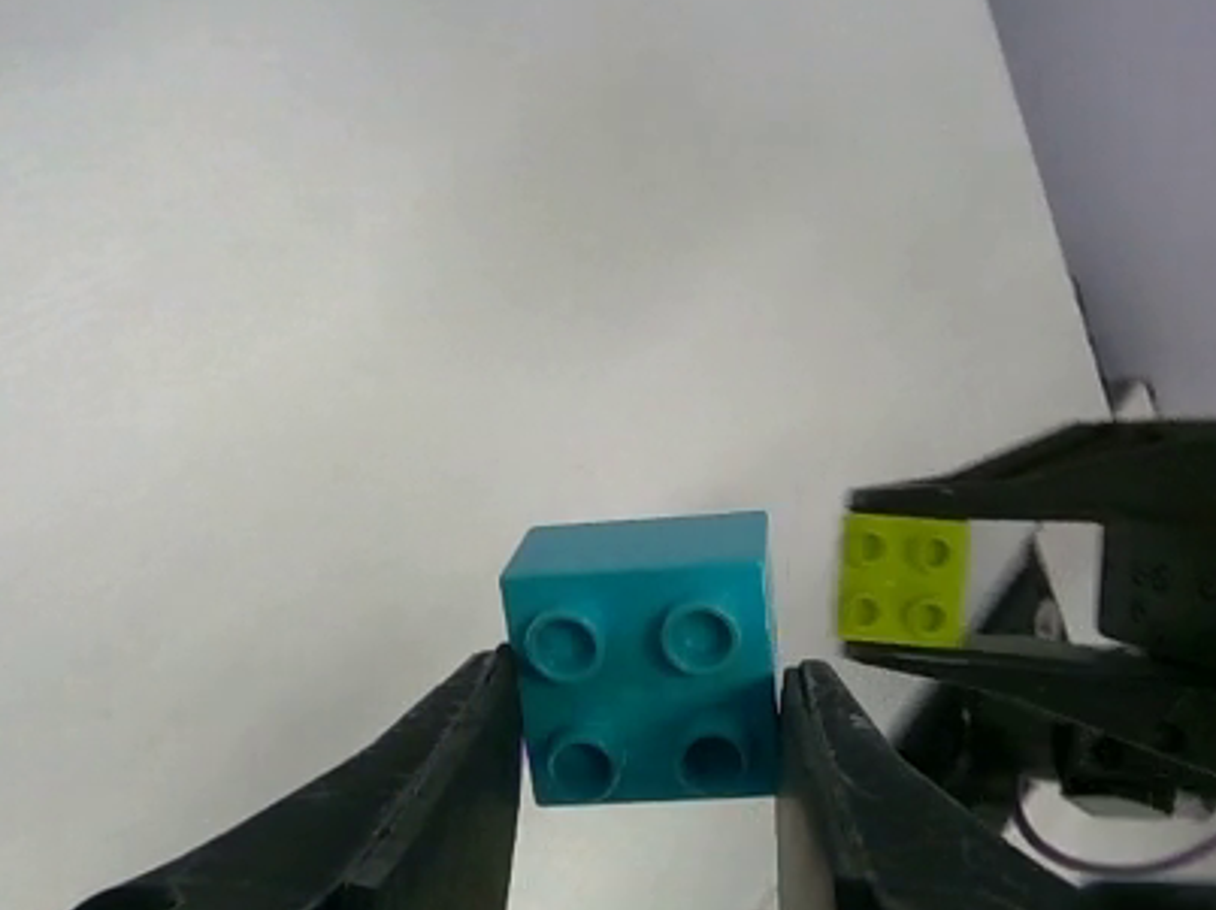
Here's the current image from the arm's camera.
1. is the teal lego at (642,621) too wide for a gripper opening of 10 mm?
Yes
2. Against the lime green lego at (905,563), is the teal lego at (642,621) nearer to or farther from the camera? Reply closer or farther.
closer
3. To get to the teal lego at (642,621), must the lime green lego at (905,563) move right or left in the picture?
left
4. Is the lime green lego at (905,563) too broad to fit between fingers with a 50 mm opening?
No
